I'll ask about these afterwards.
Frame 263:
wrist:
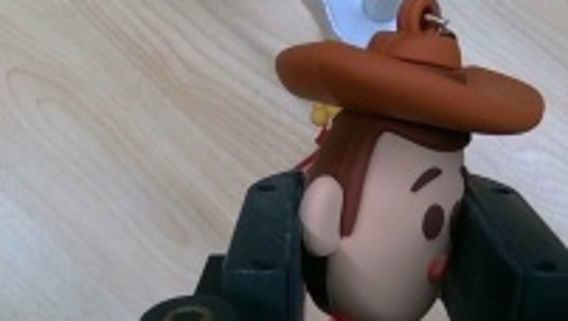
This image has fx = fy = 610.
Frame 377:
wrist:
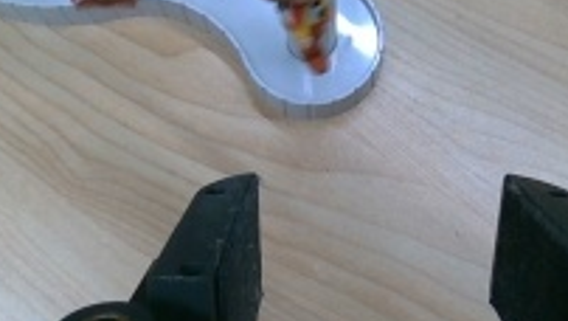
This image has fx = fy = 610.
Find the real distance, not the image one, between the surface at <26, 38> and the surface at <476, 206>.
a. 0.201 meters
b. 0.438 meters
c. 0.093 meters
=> a.
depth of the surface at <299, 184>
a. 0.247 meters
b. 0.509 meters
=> a.
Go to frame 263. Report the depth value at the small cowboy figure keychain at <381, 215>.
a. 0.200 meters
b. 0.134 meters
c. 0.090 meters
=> c.
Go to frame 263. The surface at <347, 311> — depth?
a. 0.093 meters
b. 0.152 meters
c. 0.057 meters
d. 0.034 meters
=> a.
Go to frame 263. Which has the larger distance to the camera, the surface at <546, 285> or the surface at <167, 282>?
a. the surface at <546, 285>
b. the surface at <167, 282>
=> b.
